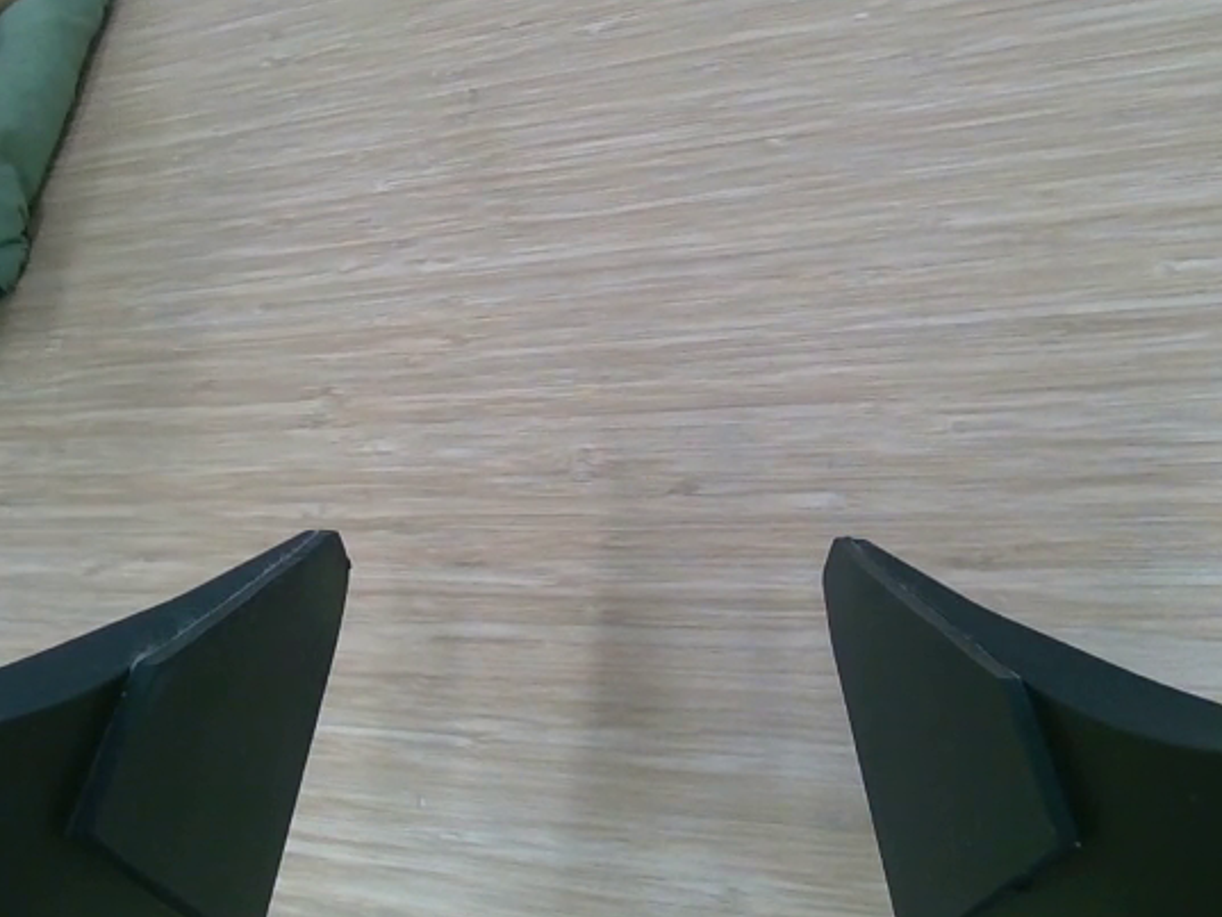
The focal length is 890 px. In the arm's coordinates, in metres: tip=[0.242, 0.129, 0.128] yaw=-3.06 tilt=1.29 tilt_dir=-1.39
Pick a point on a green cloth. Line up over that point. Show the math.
Green cloth: at (23, 71)
Spot straight below the gripper: (725, 672)
Error right in the image ≈ -0.310 m
Error up in the image ≈ 0.287 m
Image right, in the arm's axes = (cos(yaw), sin(yaw)) = (cos(-3.06), sin(-3.06)) = (-0.997, -0.082)
Image up, in the arm's axes = (-sin(yaw), cos(yaw)) = (0.082, -0.997)
Move = error right · image right + error up · image up = -0.310 · (-0.997, -0.082) + 0.287 · (0.082, -0.997) = (0.333, -0.261) m
Target = tip + move = (0.242, 0.129) + (0.333, -0.261) = (0.575, -0.132) m
Distance to move = √(0.333² + (-0.261)²) = 0.423 m
Lined up already (within 0.02 m)? 0.423 ≥ 0.02, so no
